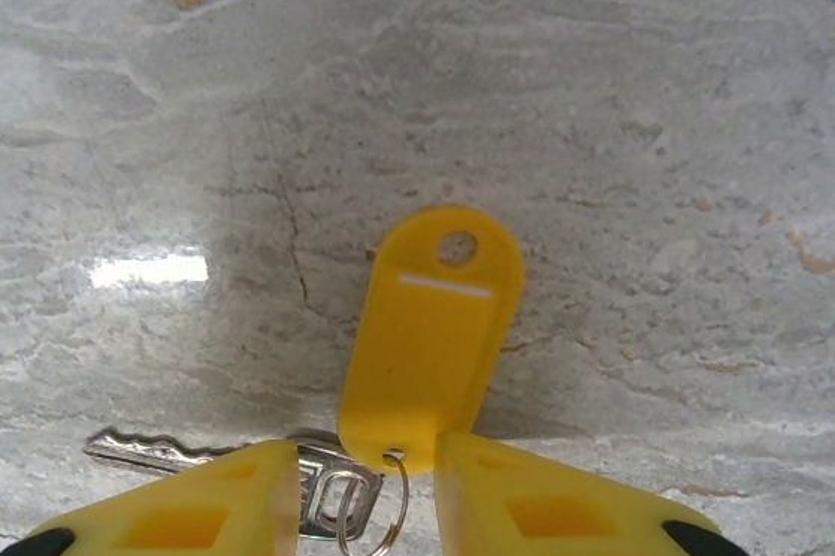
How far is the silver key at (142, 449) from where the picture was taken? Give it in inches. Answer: Somewhere near 4.1 in.
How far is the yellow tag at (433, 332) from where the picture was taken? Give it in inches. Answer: Somewhere near 3.5 in.
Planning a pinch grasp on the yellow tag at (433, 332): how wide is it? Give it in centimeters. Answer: I'd estimate 2.2 cm.
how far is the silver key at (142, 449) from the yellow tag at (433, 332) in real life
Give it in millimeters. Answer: Estimated: 58 mm.
